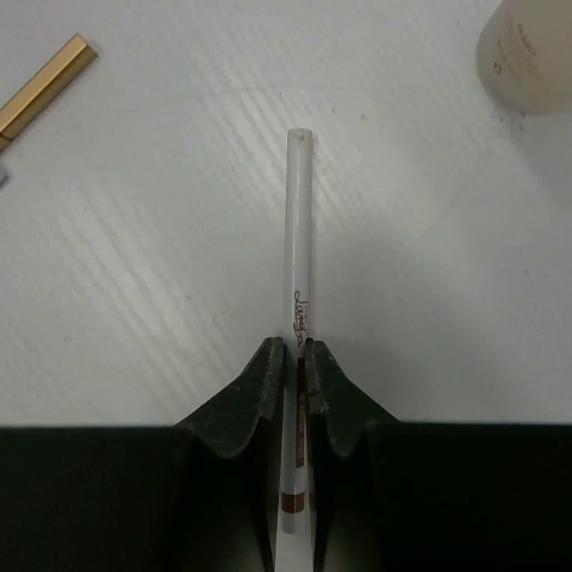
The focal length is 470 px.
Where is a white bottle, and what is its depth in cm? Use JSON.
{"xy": [545, 50], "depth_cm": 11.1}
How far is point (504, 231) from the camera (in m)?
0.146
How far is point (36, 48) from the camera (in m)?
0.148
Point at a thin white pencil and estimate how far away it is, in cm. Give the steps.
Location: (299, 137)
Opposite edges: (293, 532), (300, 129)
Span in pixels = sqrt((300 - 293)**2 + (532 - 129)**2) = 403 px
Actual span ~ 12.9 cm
Depth = focal length * actual span / span in pixels = 470 * 12.9 / 403 = 15.0 cm
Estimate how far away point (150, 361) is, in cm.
15.2
